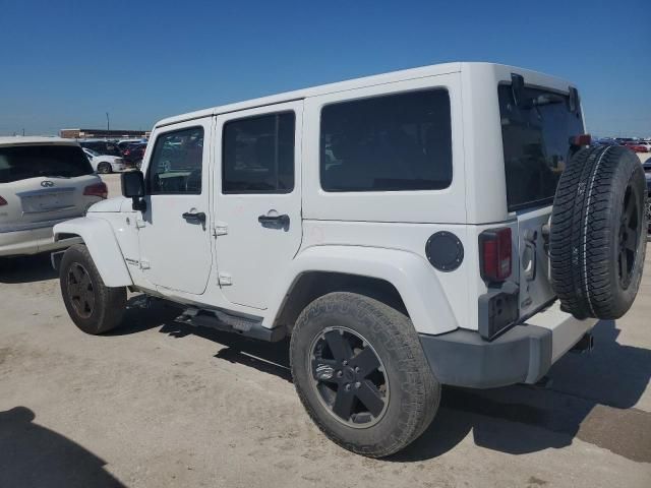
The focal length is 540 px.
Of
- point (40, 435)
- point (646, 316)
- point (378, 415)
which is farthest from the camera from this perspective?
point (646, 316)

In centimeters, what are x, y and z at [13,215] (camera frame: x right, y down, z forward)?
(-411, -38, 713)

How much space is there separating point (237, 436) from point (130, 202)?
231 centimetres

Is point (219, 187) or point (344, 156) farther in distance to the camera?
point (219, 187)

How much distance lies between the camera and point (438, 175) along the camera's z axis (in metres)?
2.64

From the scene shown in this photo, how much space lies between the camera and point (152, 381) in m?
4.15

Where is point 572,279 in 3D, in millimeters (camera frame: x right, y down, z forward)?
(1221, 174, 2678)

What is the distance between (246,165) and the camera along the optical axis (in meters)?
3.59

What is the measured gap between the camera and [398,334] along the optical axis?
8.82 feet

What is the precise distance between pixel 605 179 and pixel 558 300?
0.72 metres

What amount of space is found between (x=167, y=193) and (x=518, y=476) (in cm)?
307

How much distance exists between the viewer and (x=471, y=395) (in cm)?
377

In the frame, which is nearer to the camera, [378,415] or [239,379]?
[378,415]

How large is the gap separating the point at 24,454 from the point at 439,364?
8.15ft

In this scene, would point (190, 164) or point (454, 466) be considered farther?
point (190, 164)

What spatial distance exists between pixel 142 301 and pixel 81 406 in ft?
4.17

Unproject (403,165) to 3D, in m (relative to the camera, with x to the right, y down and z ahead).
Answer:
(0.40, -0.41, 2.79)

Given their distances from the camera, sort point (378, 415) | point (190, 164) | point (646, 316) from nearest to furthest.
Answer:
point (378, 415) → point (190, 164) → point (646, 316)

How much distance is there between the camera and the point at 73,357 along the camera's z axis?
4691 millimetres

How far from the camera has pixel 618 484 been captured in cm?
273

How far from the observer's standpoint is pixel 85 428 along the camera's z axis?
11.4 feet

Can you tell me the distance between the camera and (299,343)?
3.13 meters

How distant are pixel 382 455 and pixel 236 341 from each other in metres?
2.35
